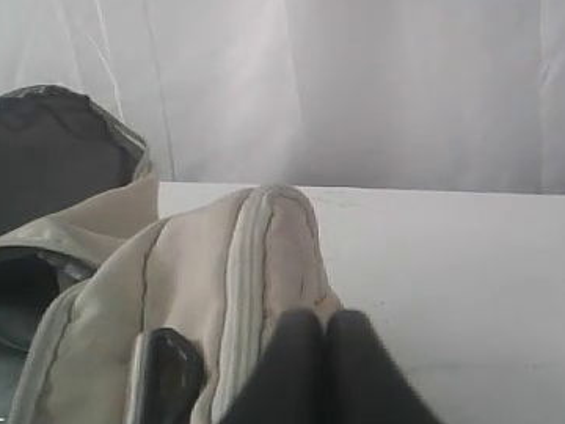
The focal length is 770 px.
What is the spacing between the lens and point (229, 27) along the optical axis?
82.2 centimetres

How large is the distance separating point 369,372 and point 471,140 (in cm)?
73.3

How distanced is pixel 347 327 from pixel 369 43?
27.51 inches

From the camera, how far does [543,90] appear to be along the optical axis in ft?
2.469

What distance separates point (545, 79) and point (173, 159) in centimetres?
43.9

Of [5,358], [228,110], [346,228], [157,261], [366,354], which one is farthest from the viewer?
[228,110]

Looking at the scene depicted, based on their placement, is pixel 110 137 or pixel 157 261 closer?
pixel 157 261

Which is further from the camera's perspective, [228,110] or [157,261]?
[228,110]

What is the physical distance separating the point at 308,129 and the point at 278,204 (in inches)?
21.07

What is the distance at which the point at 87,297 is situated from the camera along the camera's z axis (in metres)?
0.307

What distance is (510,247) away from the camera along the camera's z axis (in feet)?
2.193

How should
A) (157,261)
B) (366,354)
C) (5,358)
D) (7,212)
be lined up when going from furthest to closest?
(7,212) > (5,358) > (157,261) > (366,354)

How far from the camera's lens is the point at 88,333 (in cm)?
29.6

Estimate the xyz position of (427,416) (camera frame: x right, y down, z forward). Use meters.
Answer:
(0.016, 0.023, 0.087)

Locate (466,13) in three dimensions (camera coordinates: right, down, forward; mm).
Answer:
(179, -192, 735)

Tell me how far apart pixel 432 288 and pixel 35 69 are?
0.568m

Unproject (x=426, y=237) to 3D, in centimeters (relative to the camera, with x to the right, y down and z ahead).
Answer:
(13.0, 2.3, 69.9)

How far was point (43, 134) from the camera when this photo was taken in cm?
55.8

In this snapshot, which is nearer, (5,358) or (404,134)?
(5,358)

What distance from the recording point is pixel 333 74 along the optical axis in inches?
31.79

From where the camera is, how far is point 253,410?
89mm

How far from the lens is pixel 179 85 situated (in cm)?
88.2

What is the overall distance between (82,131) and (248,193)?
285 mm
